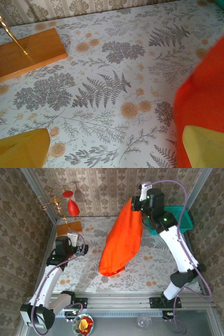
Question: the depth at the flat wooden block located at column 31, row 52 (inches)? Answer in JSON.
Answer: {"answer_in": 15.2}

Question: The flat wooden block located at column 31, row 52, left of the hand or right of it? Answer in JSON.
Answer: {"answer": "left"}

